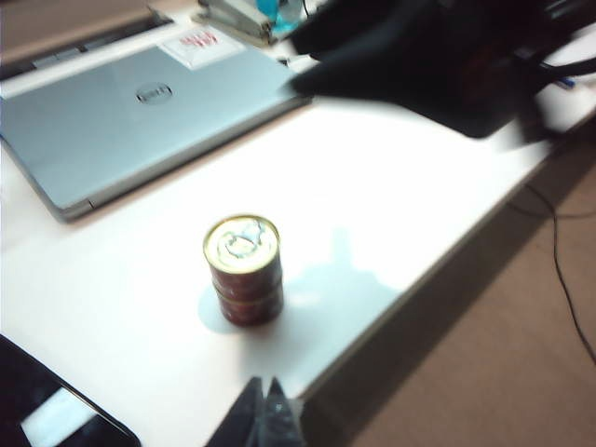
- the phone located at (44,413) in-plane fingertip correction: Left 16.2 centimeters; down 16.2 centimeters.
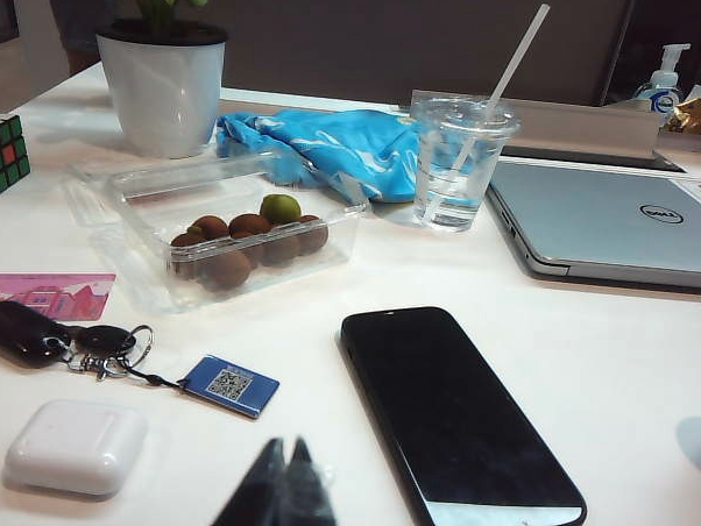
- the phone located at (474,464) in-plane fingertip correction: Right 7.6 centimeters; down 14.4 centimeters.
